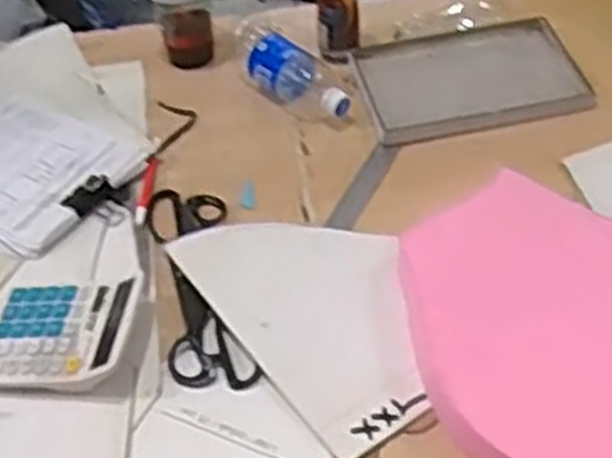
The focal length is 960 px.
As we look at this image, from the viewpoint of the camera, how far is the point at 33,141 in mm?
1113

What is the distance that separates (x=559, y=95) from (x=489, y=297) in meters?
0.361

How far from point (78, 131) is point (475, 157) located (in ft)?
1.513

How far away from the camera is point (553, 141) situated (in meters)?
1.059

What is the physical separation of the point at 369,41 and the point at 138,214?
0.402 meters

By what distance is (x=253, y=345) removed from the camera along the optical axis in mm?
889

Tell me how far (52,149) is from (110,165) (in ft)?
0.249

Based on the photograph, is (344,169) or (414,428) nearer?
(414,428)

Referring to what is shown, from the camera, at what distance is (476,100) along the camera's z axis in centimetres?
109.3

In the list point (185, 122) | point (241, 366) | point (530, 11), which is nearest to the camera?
point (241, 366)

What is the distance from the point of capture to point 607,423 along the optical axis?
760 mm

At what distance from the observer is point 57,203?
3.430ft

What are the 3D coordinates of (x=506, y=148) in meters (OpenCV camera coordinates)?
(0.218, -0.088, 1.028)

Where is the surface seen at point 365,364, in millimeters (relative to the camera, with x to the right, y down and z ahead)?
(54, 123, 863)

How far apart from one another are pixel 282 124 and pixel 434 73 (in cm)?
19.6

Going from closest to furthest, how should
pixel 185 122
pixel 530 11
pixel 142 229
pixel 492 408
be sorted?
pixel 492 408 < pixel 142 229 < pixel 185 122 < pixel 530 11

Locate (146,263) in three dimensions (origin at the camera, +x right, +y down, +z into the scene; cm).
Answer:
(-16.0, 3.5, 97.2)

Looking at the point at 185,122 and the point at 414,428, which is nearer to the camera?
the point at 414,428

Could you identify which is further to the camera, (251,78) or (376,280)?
(251,78)

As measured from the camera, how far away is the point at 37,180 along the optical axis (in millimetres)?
1072

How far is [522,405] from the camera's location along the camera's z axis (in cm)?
77.0

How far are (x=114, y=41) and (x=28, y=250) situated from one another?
383mm

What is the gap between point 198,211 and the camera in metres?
1.024
